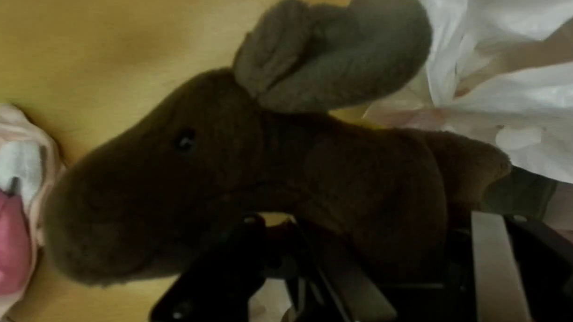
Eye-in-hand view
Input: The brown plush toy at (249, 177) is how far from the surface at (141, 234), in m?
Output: I'd say 0.035 m.
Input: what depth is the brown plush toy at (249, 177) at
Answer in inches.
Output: That's 4.2 in.
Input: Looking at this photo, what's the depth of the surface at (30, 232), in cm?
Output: It's 38.3 cm away.
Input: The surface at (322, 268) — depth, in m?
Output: That's 0.091 m.
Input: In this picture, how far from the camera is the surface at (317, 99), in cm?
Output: 9.6 cm, roughly.
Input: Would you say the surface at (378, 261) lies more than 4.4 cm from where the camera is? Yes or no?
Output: Yes
